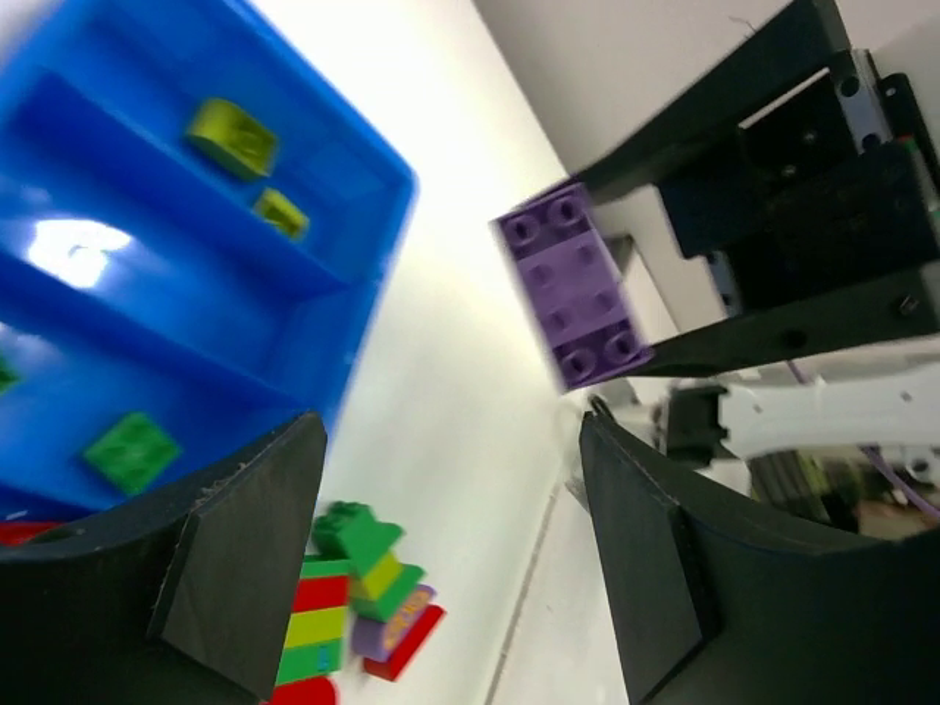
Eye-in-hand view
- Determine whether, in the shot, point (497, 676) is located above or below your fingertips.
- below
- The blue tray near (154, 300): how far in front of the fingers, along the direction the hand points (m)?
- around 0.152 metres
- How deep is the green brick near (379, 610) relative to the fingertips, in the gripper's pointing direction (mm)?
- around 36 millimetres
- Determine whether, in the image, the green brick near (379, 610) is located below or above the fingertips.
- below
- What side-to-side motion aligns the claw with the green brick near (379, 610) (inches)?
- left 2.3 inches
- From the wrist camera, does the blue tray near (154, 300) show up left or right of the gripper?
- left
